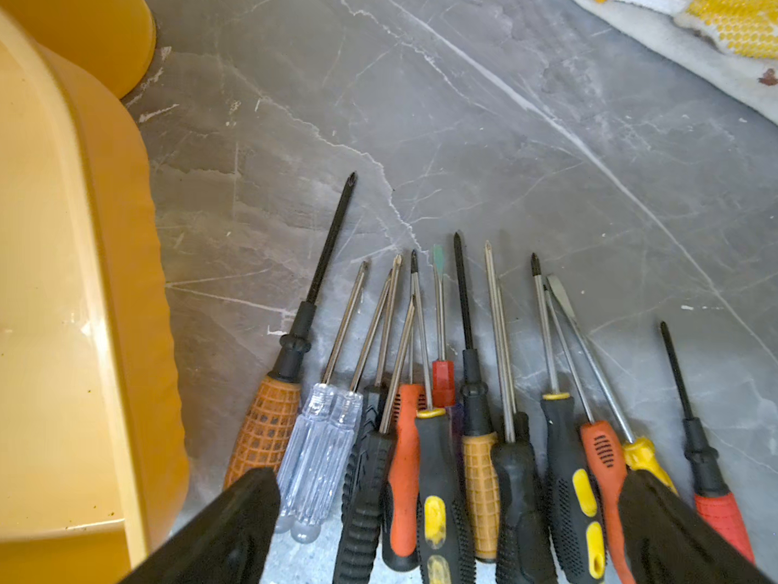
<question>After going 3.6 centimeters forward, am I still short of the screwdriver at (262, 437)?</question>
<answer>yes</answer>
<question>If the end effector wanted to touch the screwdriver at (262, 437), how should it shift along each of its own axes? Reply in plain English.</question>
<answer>In gripper coordinates, the offset from the fingertips to the screwdriver at (262, 437) is 9.4 centimeters to the left, 7.0 centimeters down and 7.7 centimeters forward.</answer>
